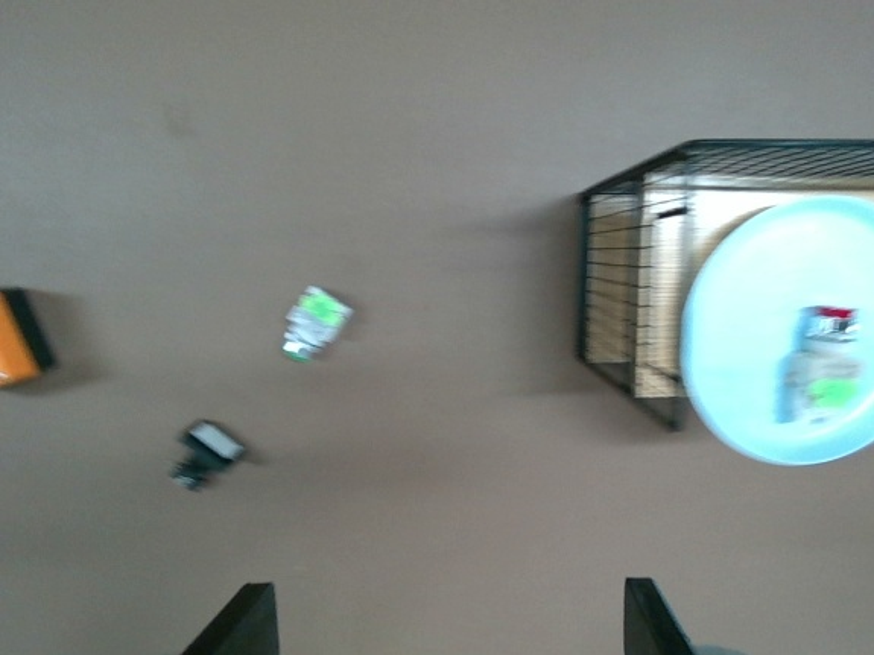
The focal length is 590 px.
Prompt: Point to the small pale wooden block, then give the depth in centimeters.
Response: I don't see the small pale wooden block anywhere in the frame.

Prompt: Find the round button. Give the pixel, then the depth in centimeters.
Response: I don't see the round button anywhere in the frame.

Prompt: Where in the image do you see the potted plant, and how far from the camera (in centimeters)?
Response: I can't find the potted plant in this picture.

